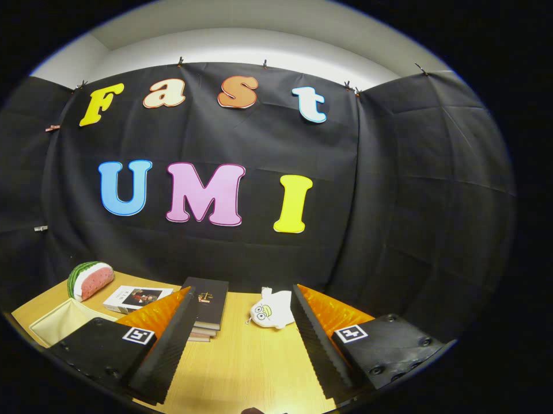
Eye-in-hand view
Need depth of the surface at x=109, y=215 from the camera. (Unit: cm) 67.1 cm.
Compared with the surface at x=384, y=143, is the white book at x=137, y=298 closer to the camera? Yes.
How much is the distance from the surface at x=332, y=89 to the white book at x=137, y=298, in cm? 149.2 cm.
Judging from the image, how far is the surface at x=384, y=143 from the surface at x=246, y=171, in cm? 74.9 cm.
Depth to the surface at x=180, y=244, please. (Unit: cm) 77.7 cm.
If I'm looking through this camera, how far away is the surface at x=332, y=89, in cm? 87.6 cm.
Checking: how far is the surface at x=325, y=119 from my camera right now, in cm? 88.0 cm.
What is the depth value of the surface at x=246, y=171, in cm? 81.4 cm.
